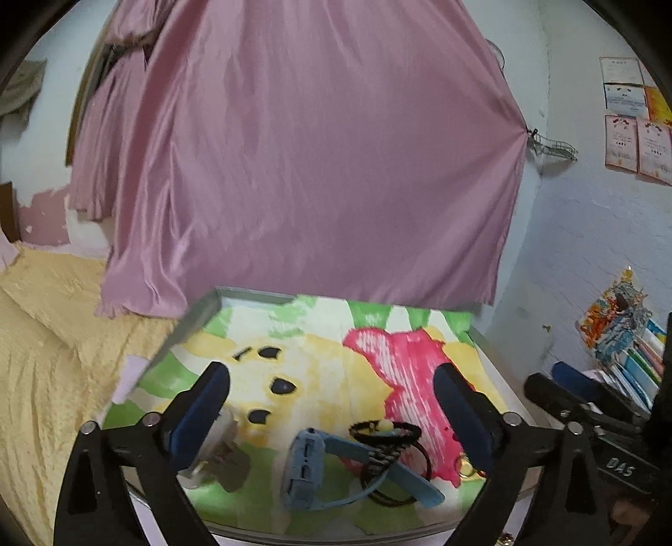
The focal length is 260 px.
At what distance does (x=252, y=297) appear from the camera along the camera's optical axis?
11.79 inches

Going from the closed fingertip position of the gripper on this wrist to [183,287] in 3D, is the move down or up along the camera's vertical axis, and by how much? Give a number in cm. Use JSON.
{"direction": "up", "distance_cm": 4.9}

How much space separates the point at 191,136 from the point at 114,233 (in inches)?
17.86

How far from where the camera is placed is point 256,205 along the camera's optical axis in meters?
0.772

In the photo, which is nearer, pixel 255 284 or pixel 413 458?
pixel 413 458

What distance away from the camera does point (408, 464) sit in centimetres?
16.0

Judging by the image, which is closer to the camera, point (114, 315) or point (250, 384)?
point (250, 384)

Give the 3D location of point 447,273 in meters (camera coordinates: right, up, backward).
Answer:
(0.463, 0.077, -0.967)

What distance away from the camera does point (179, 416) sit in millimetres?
66

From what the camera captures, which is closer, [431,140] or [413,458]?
[413,458]

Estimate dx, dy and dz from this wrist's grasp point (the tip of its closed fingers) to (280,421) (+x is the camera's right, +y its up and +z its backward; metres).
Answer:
(-0.040, -0.066, -0.051)

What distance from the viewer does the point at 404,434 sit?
0.153 meters

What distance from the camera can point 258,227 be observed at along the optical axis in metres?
0.792

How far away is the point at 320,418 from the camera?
19.2cm

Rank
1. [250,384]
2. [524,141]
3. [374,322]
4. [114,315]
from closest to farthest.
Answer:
[250,384] → [374,322] → [114,315] → [524,141]

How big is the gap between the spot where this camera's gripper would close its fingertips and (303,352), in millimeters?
137

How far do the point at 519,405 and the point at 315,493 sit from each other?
23.5 centimetres

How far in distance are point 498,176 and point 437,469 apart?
3.601 feet

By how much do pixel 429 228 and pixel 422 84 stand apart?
0.571m

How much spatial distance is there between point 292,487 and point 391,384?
16.1 cm

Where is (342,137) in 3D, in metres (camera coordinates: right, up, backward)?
(0.034, 0.516, -0.746)

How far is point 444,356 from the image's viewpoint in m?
0.289

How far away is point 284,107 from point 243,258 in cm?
52.4

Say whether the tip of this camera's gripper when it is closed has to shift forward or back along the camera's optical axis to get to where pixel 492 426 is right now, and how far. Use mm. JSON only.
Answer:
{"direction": "back", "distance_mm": 69}

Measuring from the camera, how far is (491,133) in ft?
2.489

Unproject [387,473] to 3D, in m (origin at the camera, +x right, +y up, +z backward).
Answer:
(0.038, -0.124, -0.143)

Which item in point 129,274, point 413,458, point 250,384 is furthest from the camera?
point 129,274
